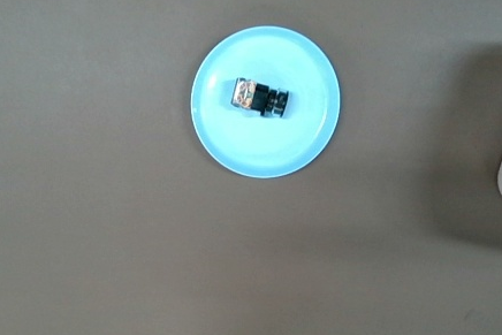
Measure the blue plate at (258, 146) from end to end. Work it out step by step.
Actual size ≈ 18.6 cm
Edges: (265, 27), (265, 177)
Size in pixels = 177 - 27 = 150 px
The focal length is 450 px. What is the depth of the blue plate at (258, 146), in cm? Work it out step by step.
Depth = focal length · actual size / size in pixels = 450 · 18.6 / 150 = 55.8 cm
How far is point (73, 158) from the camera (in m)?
0.600
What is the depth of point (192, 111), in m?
0.561
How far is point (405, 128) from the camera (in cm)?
57.4
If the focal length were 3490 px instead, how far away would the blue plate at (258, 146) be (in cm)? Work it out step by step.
Depth = focal length · actual size / size in pixels = 3490 · 18.6 / 150 = 432.8 cm
